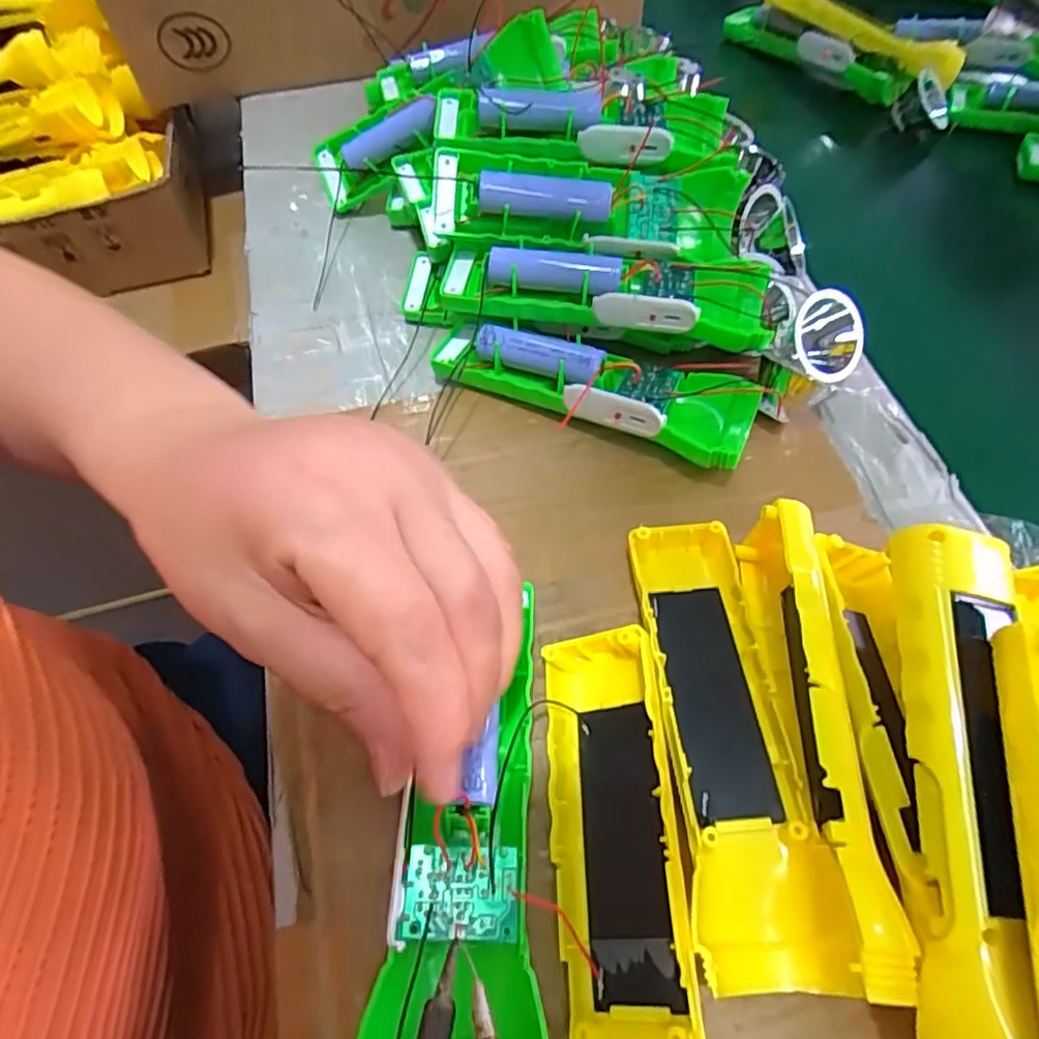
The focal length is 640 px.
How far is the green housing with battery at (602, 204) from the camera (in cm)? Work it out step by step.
Edge pixels: (419, 208), (734, 223)
Physical size ≈ 16.2 cm
Size in pixels = √((734 - 419)² + (223 - 208)²) = 315 px
Depth = focal length × physical size / size in pixels = 640 × 16.2 / 315 = 32.9 cm
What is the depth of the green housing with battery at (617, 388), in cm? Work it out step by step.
Edge pixels: (447, 333), (750, 435)
Physical size ≈ 16.1 cm
Size in pixels = √((750 - 447)² + (435 - 333)²) = 320 px
Depth = focal length × physical size / size in pixels = 640 × 16.1 / 320 = 32.2 cm
